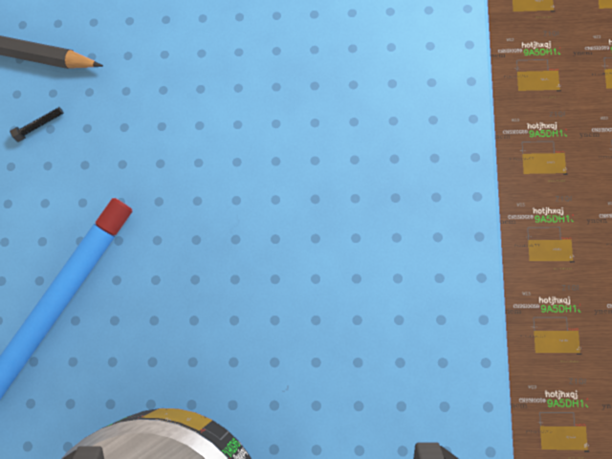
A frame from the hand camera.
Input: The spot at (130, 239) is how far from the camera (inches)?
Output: ~9.9 in
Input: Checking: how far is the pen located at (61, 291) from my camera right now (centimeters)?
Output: ~23.8 cm
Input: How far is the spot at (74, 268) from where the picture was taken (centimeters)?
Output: ~23.9 cm
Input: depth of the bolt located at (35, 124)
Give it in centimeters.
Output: ~25.7 cm
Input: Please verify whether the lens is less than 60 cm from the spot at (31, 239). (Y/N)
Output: Y
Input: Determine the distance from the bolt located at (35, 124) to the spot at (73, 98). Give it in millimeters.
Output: ~21 mm
